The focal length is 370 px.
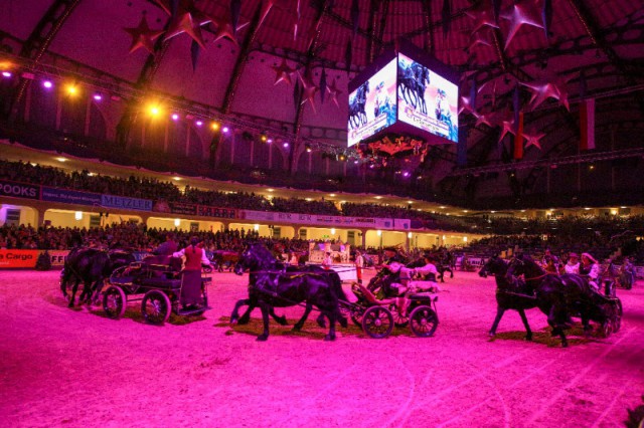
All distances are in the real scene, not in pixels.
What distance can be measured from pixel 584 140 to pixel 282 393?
26.5m

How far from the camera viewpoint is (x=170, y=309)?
806cm

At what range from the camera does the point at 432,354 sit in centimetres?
656

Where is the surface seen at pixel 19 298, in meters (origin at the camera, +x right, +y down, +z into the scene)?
(-8.62, 2.42, 10.43)

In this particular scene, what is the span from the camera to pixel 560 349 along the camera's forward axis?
7.28 metres

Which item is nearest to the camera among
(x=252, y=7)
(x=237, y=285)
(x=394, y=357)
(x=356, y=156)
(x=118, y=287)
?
(x=394, y=357)

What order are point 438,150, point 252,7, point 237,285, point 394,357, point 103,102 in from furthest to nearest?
point 438,150
point 103,102
point 252,7
point 237,285
point 394,357

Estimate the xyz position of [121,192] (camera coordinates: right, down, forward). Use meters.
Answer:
(-15.24, -1.64, 27.77)

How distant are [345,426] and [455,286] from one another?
16.9m

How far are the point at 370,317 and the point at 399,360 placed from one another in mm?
1876

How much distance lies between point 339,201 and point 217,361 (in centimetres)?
4376

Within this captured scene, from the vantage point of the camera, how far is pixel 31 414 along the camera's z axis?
3.80 m

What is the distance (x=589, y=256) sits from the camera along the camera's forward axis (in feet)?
32.6

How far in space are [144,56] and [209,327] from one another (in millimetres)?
27982

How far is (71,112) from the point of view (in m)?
29.1

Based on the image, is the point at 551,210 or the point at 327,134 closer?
the point at 327,134

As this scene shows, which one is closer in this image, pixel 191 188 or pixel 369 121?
pixel 369 121

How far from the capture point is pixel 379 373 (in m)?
5.44

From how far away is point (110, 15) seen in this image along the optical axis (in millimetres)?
24797

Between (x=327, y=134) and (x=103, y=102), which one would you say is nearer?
(x=103, y=102)

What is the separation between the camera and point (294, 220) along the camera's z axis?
1489 inches

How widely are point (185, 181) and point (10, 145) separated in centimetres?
1439

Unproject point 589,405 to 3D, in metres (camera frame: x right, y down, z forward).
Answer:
(3.27, 2.35, 4.48)
